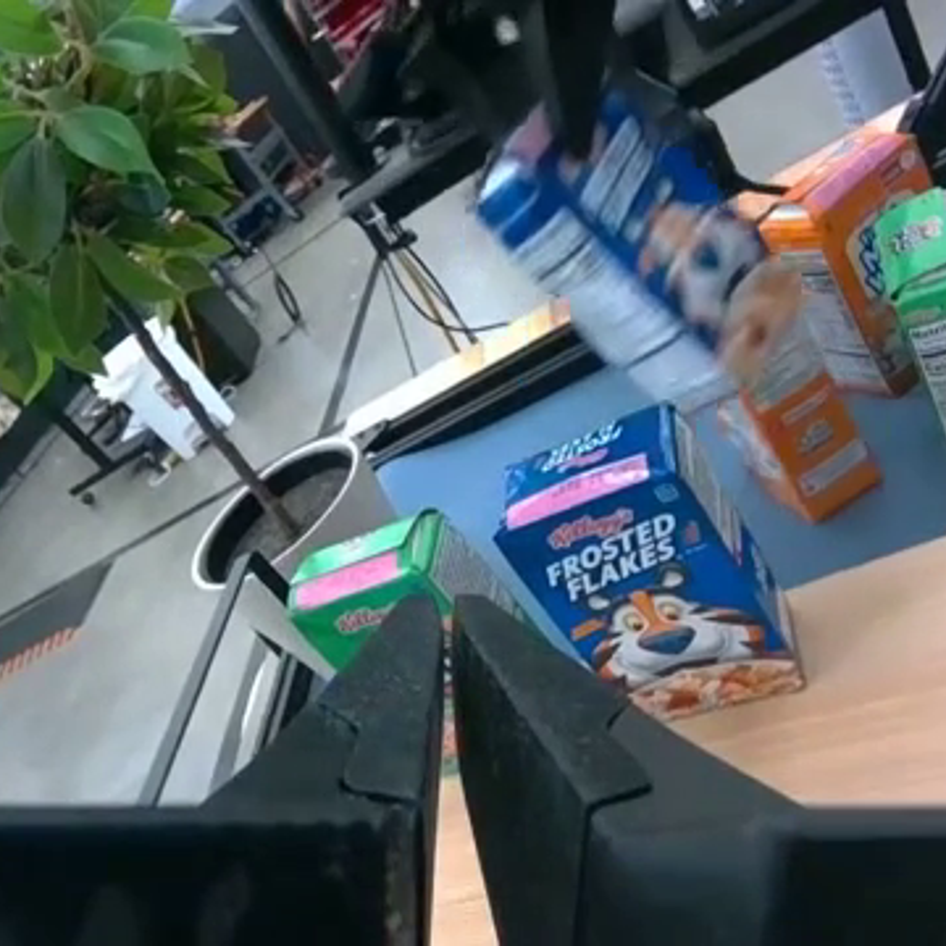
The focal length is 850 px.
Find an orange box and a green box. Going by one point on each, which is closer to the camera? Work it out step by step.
Orange box: at (871, 172), depth ~ 42.7 cm
Green box: at (416, 555), depth ~ 33.4 cm
Depths: 33.4 < 42.7
Closer: green box
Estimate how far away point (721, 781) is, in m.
0.06
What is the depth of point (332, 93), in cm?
111.5
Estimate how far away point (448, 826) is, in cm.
38.6
